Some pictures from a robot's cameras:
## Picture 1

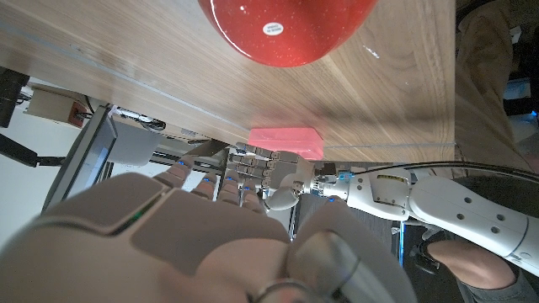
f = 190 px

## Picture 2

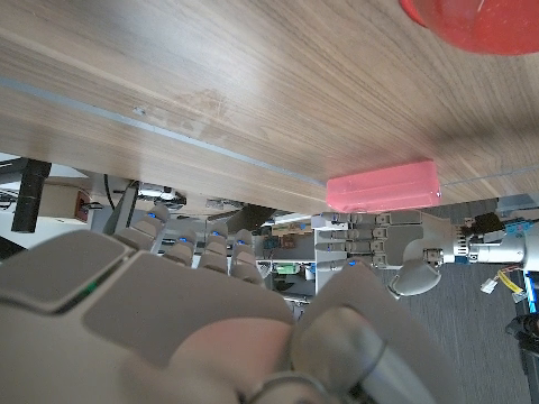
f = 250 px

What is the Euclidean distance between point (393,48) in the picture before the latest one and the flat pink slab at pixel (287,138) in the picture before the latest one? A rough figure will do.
roughly 313 millimetres
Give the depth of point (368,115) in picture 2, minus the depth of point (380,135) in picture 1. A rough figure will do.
-125 millimetres
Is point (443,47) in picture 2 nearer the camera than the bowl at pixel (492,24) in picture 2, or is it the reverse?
the bowl at pixel (492,24) in picture 2
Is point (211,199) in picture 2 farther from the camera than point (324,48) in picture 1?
yes
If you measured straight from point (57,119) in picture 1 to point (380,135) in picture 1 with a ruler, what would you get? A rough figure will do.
roughly 1248 millimetres
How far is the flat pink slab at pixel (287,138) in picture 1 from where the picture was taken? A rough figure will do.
roughly 497 millimetres
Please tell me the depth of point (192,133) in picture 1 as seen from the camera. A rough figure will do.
roughly 1037 millimetres
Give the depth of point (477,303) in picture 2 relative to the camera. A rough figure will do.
roughly 1512 millimetres
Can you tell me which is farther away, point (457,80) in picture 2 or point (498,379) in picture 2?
point (498,379) in picture 2
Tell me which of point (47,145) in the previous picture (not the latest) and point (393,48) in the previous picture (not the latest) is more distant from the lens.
point (47,145) in the previous picture (not the latest)
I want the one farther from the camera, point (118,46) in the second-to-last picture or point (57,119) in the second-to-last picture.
point (57,119) in the second-to-last picture
